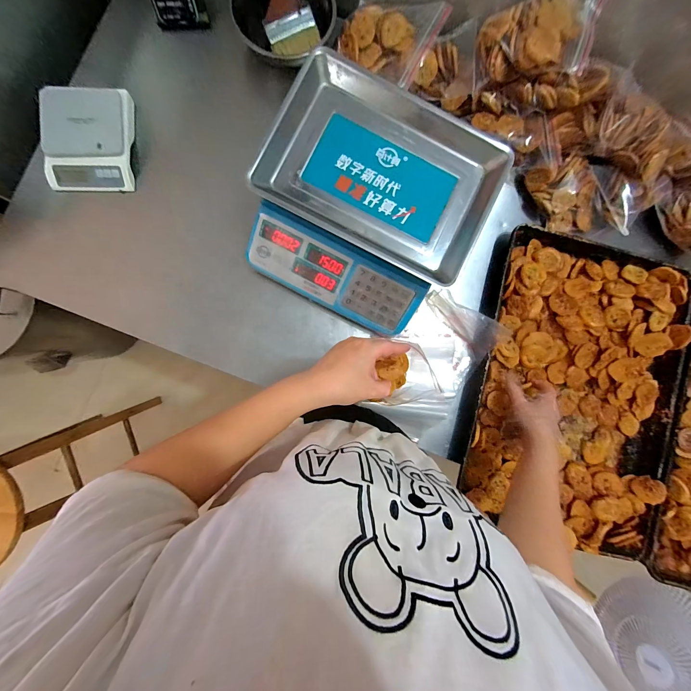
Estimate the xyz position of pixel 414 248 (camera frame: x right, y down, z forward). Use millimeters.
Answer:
(119, -167, 517)

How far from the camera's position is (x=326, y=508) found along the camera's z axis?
7.86 inches

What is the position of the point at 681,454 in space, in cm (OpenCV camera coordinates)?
(67.7, 22.1, 60.4)

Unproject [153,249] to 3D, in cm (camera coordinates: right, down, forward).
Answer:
(-51.0, -25.4, 79.8)

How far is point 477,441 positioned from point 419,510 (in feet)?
1.329

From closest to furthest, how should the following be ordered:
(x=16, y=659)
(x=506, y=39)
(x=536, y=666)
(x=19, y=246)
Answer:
(x=16, y=659) < (x=536, y=666) < (x=506, y=39) < (x=19, y=246)

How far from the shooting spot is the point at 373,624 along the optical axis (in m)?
0.158

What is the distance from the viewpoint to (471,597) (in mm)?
188

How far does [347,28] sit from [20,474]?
1.727 metres

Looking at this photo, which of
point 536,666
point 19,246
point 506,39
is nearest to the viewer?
point 536,666

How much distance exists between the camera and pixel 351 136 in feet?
1.682

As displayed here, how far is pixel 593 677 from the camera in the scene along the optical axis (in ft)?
0.623

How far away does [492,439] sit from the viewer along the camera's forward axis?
0.591 metres

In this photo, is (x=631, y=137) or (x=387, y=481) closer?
(x=387, y=481)

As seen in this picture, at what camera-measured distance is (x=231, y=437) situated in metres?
0.325

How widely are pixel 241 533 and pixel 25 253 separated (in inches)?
30.65

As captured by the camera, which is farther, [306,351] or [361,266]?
[306,351]

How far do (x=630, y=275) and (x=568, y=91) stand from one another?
37.9 cm

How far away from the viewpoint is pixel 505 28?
1.703 ft

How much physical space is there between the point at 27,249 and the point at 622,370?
1.231 m

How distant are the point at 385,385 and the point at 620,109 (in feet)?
2.259

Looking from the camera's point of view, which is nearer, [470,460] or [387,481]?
[387,481]

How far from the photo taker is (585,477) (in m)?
0.608
